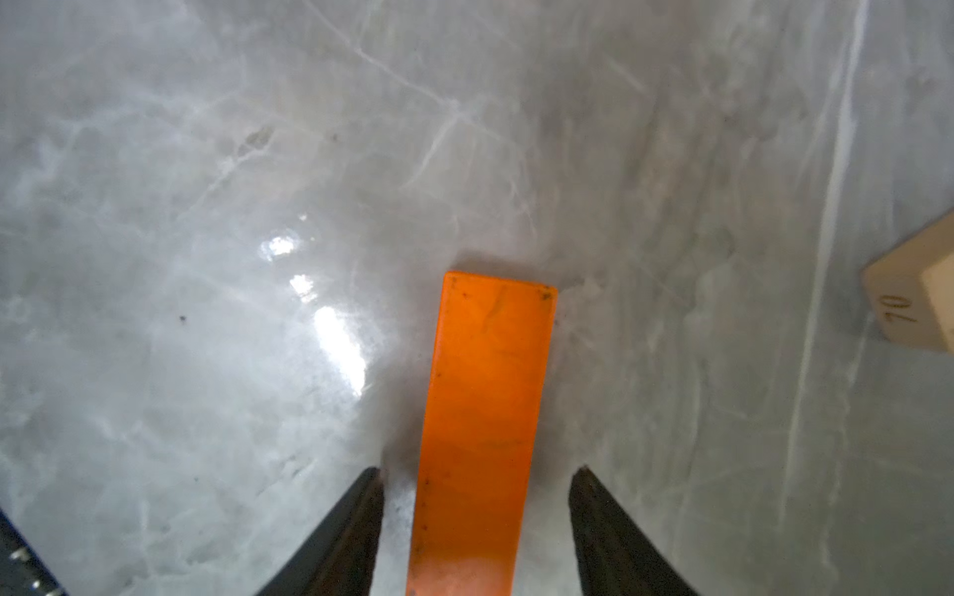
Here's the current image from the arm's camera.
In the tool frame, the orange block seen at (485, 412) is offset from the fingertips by 0.1 in to the right, 1.0 in up and 0.0 in forward.
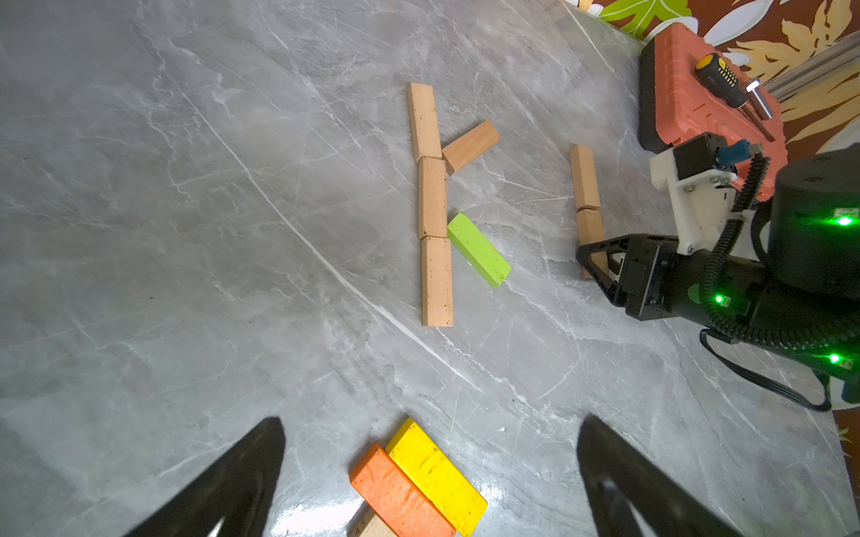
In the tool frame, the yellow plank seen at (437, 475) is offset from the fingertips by 0.3 in to the right, 6.0 in down and 3.0 in forward.
